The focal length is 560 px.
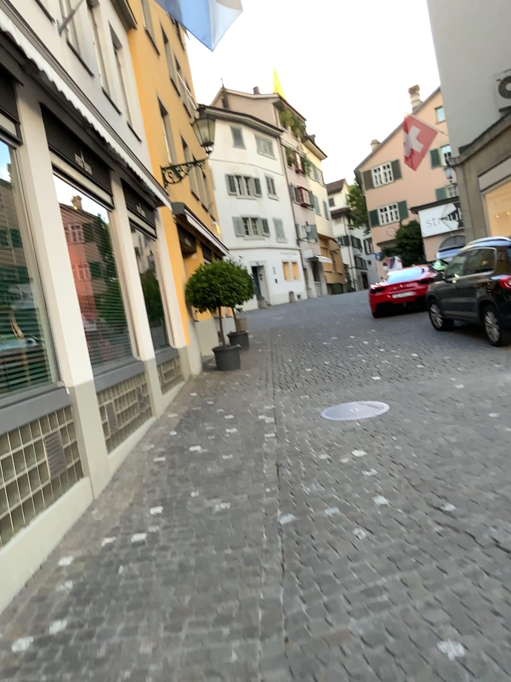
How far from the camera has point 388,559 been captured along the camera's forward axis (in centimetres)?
287

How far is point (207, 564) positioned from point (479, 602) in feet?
4.67

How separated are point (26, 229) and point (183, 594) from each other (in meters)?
3.07

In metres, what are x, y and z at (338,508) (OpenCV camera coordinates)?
(0.53, 1.12, 3.59)

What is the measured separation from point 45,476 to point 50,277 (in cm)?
161

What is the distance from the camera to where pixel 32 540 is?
3318 millimetres

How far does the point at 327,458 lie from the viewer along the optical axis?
4.59 metres

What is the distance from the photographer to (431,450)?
4.37m

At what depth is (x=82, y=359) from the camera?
4602 millimetres

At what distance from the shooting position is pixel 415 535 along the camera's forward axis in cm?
308

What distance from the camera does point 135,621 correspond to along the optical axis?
266cm

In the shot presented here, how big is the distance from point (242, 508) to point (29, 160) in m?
3.15

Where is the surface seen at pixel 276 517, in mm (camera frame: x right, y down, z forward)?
(145, 1175, 3609)

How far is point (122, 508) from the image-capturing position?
13.7 ft

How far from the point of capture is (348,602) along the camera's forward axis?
8.35ft

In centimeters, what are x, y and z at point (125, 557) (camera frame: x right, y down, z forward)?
(-77, 134, 337)

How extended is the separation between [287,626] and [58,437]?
2.33 metres
